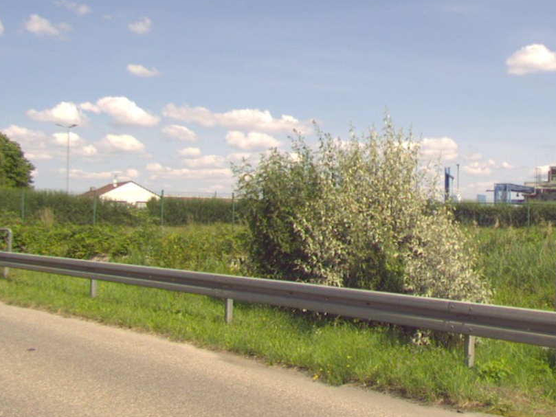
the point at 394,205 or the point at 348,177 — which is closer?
the point at 394,205

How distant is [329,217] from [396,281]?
1.41 metres

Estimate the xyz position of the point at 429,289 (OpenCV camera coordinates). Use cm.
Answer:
(168, 87, 742)

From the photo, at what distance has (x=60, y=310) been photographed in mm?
11477

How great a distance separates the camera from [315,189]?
435 inches

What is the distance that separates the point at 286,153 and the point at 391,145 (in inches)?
71.8

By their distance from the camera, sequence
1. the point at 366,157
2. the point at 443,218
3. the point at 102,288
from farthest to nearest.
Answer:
the point at 102,288
the point at 366,157
the point at 443,218

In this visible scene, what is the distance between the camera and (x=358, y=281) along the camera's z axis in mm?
8588

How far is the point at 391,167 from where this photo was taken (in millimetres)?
9332

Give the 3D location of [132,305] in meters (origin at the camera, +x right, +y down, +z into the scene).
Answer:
(-2.30, 1.54, 11.81)

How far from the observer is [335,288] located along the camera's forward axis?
7.77m

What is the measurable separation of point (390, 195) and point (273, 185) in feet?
8.48

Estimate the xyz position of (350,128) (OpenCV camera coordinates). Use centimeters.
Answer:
(101, -107, 930)

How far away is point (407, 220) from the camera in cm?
859

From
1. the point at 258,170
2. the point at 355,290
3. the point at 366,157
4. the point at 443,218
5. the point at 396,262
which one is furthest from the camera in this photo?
the point at 258,170

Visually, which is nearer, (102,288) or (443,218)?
(443,218)

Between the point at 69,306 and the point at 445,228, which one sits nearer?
the point at 445,228

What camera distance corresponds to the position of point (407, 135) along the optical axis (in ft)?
30.8

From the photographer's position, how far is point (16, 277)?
15.7 meters

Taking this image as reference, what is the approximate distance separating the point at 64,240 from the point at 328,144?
20950mm

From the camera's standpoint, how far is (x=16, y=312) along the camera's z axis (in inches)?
468

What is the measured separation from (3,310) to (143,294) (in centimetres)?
224

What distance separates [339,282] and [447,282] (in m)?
1.55
